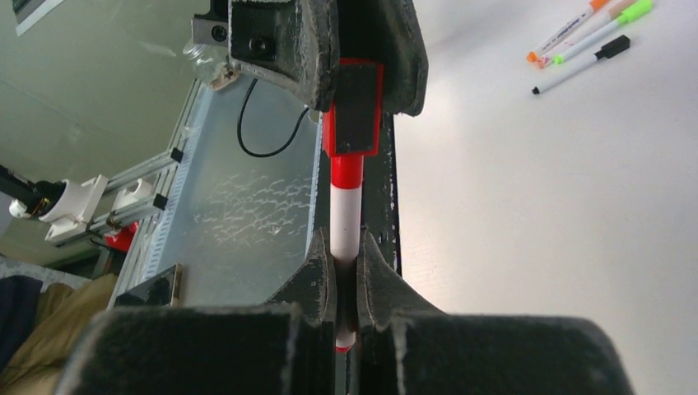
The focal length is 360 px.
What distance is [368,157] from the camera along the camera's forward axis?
1.649 feet

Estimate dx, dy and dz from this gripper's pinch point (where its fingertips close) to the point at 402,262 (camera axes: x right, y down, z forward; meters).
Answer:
(0.059, 0.056, 0.248)

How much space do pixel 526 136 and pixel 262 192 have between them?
39.5 centimetres

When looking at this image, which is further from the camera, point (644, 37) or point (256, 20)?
point (644, 37)

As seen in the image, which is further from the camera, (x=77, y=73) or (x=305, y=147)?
(x=77, y=73)

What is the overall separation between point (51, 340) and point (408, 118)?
0.91 meters

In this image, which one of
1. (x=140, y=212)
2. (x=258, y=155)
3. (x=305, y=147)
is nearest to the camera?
(x=305, y=147)

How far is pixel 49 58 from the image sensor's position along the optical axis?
1351 mm

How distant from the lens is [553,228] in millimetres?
335

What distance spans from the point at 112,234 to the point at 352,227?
901 mm

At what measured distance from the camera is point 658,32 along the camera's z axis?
1.232 feet

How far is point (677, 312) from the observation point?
10.37 inches

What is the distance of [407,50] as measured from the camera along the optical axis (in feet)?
0.26

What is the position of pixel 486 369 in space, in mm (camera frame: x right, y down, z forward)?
(12, 15, 31)

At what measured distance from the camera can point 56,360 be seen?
2.553ft

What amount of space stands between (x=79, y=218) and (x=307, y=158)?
623 millimetres

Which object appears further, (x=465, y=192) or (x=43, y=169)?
(x=43, y=169)

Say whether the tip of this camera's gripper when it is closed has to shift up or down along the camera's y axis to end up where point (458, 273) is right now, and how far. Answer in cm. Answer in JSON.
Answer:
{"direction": "down", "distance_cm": 6.0}

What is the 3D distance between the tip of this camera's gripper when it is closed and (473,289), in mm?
241

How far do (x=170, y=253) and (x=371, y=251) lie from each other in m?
0.62

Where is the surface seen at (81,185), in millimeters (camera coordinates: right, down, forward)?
(-664, -30, 861)

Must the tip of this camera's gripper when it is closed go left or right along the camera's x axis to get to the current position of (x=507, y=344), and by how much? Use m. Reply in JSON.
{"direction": "right", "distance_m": 0.016}

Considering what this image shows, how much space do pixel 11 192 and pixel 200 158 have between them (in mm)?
431

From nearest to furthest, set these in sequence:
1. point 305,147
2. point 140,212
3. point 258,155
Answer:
point 305,147
point 258,155
point 140,212

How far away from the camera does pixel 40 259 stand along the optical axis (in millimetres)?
2077

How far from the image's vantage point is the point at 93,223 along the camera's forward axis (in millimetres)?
817

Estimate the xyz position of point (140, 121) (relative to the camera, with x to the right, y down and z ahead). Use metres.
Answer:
(-0.964, -0.347, 1.602)
